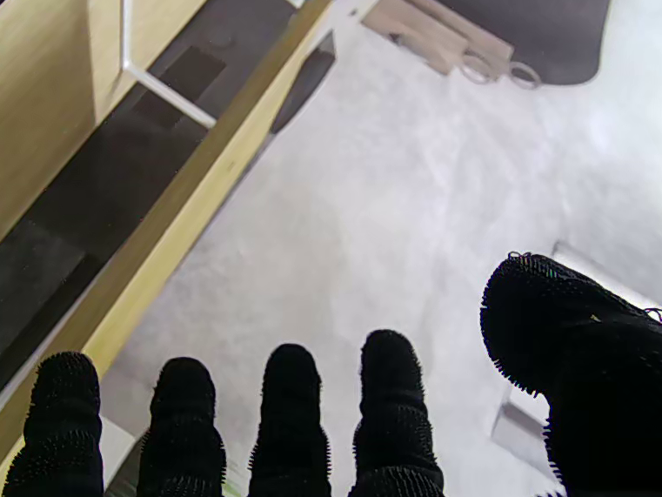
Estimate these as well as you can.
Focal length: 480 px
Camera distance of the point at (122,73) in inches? 19.0
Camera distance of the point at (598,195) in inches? 26.6
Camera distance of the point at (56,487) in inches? 3.6
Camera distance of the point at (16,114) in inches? 14.0
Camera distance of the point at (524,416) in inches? 21.0
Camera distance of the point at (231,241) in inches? 19.7
